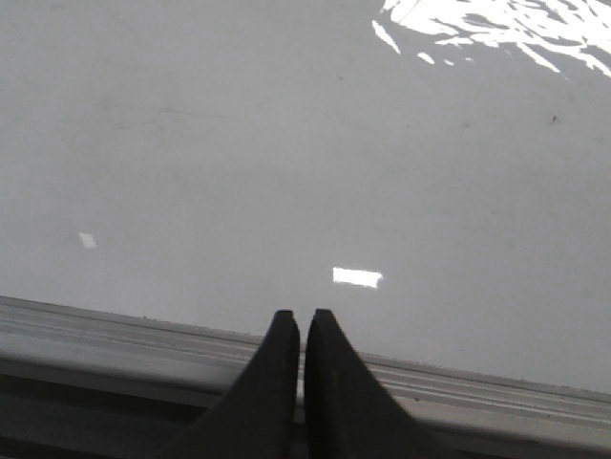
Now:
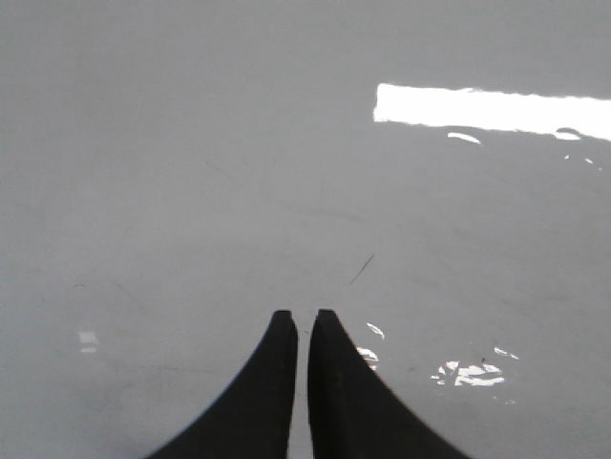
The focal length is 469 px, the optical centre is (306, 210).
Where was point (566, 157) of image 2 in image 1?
out of view
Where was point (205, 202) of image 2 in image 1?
out of view
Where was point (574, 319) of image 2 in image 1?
out of view
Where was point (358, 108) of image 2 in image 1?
out of view
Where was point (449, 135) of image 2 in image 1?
out of view
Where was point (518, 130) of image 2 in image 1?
out of view
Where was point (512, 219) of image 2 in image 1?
out of view
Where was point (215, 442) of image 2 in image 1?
on the gripper
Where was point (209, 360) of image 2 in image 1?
[222, 102]
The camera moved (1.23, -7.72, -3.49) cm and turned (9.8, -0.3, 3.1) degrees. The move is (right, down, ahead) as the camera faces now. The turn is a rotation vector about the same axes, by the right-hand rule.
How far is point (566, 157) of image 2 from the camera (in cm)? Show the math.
Same point in image 1: out of view, so can't triangulate
Depth by eye: about 23.5 cm
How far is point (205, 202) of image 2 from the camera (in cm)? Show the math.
Same point in image 1: out of view, so can't triangulate
Depth by eye: about 24.0 cm
